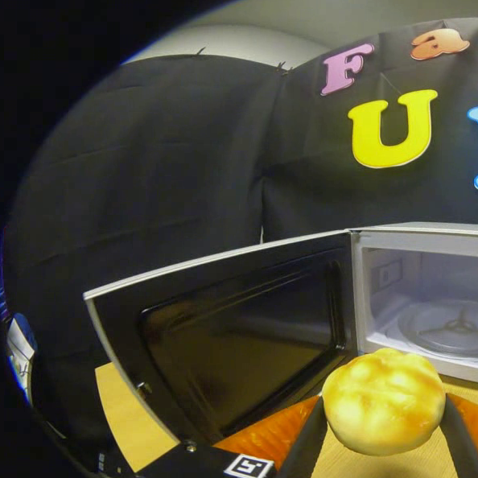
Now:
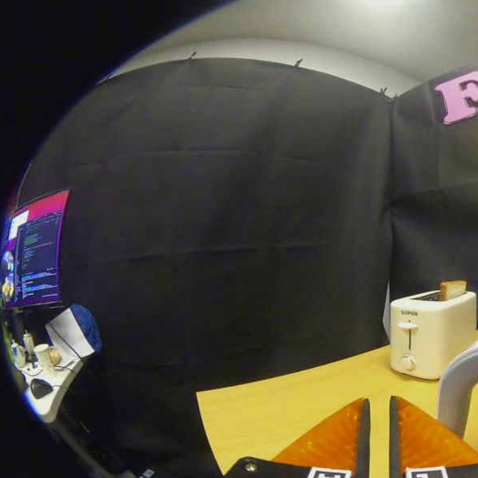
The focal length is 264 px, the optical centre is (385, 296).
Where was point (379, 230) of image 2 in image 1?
[248, 200]
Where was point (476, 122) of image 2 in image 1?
[350, 93]
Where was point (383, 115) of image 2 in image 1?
[271, 89]
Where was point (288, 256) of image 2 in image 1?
[165, 235]
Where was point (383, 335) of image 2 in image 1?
hidden
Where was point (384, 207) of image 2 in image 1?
[255, 177]
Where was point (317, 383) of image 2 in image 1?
hidden
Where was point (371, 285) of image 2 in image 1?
hidden
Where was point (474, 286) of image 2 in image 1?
hidden
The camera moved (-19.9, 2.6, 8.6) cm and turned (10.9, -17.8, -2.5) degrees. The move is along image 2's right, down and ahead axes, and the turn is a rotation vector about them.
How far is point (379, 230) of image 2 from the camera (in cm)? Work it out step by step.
Match in image 1: (248, 200)
Lens distortion: too large to triangulate
Estimated depth: about 99.8 cm
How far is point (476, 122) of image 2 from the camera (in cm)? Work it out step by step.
Match in image 1: (350, 93)
Lens distortion: too large to triangulate
Estimated depth: about 71.9 cm
